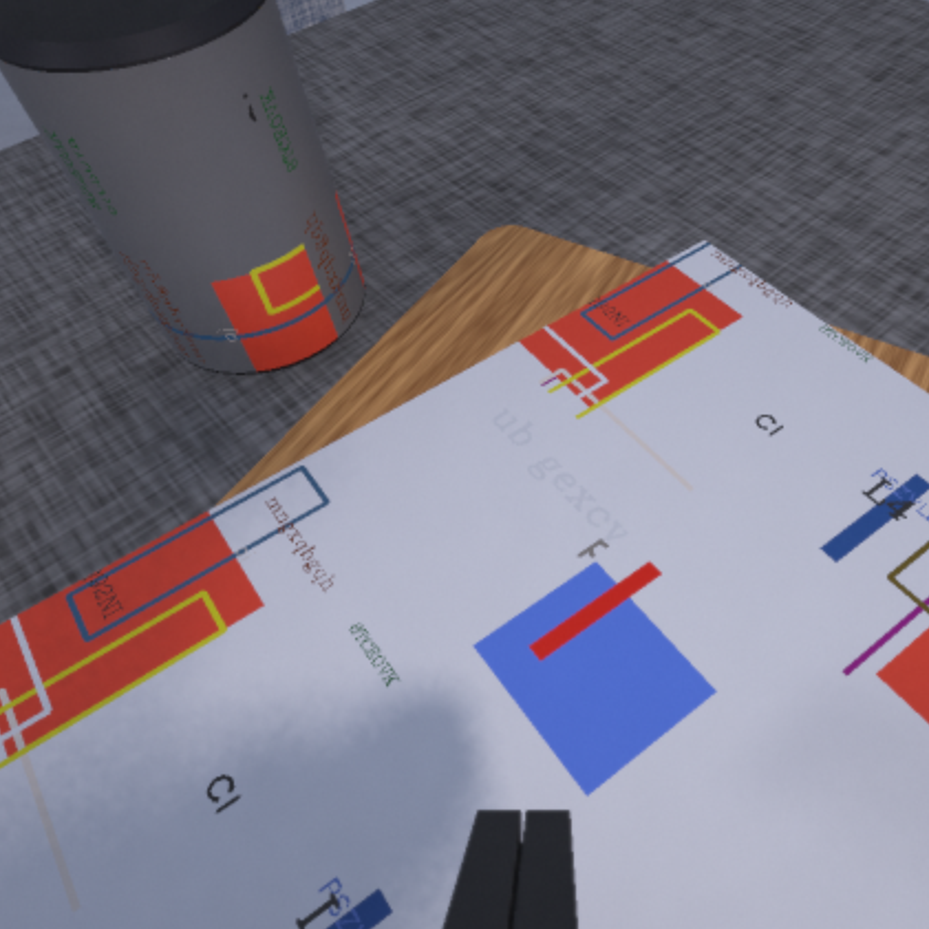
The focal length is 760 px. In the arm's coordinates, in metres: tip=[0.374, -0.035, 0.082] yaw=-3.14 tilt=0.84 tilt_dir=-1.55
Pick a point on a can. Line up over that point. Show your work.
Can: at (186, 142)
Where the gripper would land if it went straight down: (542, 899)
Offset right in the image ≈ -0.093 m
Offset up in the image ≈ 0.168 m
Image right, in the arm's axes = (cos(yaw), sin(yaw)) = (cos(-3.14), sin(-3.14)) = (-1.000, -0.002)
Image up, in the arm's axes = (-sin(yaw), cos(yaw)) = (0.002, -1.000)
Move = offset right × image right + offset up × image up = -0.093 × (-1.000, -0.002) + 0.168 × (0.002, -1.000) = (0.093, -0.168) m
Goal = tip + move = (0.374, -0.035) + (0.093, -0.168) = (0.467, -0.203) m
Distance to move = √(0.093² + (-0.168)²) = 0.192 m
Already lined up (within 0.02 m)? 0.192 ≥ 0.02, so no
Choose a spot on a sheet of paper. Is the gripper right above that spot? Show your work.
Sheet of paper: at (550, 629)
Where the gripper would land if it went straight down: (542, 899)
Offset right in the image ≈ 0.000 m
Offset up in the image ≈ 0.067 m
Image right, in the arm's axes = (cos(yaw), sin(yaw)) = (cos(-3.14), sin(-3.14)) = (-1.000, -0.002)
Image up, in the arm's axes = (-sin(yaw), cos(yaw)) = (0.002, -1.000)
Move = offset right × image right + offset up × image up = 0.000 × (-1.000, -0.002) + 0.067 × (0.002, -1.000) = (0.000, -0.067) m
Goal = tip + move = (0.374, -0.035) + (0.000, -0.067) = (0.374, -0.102) m
Distance to move = √(0.000² + (-0.067)²) = 0.067 m
Lined up (within 0.02 m)? 0.067 ≥ 0.02, so no
